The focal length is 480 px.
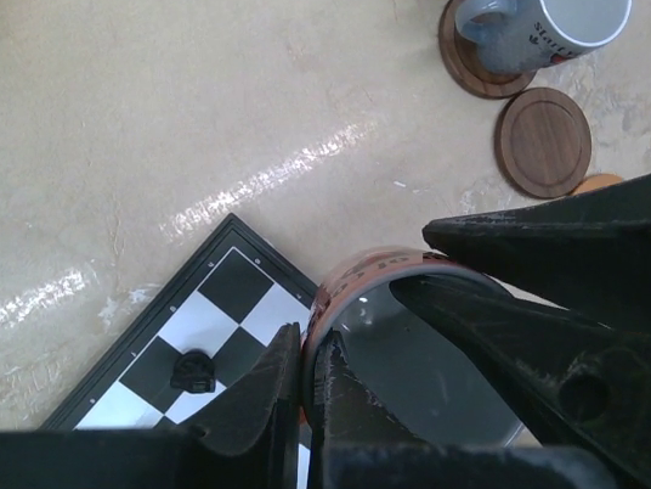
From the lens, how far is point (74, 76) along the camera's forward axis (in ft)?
0.989

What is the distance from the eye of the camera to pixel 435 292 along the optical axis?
126mm

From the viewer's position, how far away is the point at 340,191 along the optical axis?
34.2cm

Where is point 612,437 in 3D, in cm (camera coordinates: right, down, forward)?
(4.0, 2.7, 6.4)

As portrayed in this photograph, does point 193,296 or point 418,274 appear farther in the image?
point 193,296

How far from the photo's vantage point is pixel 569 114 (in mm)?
383

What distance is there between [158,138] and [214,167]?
0.130 ft

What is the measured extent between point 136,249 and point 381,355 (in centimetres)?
20.8

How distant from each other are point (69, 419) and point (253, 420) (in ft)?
0.844

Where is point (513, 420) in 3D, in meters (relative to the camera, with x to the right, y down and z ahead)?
(0.057, 0.053, 0.139)

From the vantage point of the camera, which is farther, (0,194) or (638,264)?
(0,194)

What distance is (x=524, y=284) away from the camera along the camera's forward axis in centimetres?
12.9

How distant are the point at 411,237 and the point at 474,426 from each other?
21.8cm

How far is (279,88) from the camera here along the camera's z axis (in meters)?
0.332

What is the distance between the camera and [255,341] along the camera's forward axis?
0.306 m

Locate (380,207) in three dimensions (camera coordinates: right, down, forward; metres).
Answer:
(0.041, -0.027, 0.349)

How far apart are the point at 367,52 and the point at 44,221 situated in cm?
24.6

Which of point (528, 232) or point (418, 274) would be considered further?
point (418, 274)

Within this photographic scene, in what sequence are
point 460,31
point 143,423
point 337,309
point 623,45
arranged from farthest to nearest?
1. point 623,45
2. point 460,31
3. point 143,423
4. point 337,309

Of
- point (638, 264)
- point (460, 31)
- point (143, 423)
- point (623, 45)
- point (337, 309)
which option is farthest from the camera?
point (623, 45)

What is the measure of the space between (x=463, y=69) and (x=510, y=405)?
31.2 centimetres

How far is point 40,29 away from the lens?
297mm

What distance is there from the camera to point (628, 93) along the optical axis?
0.406 metres
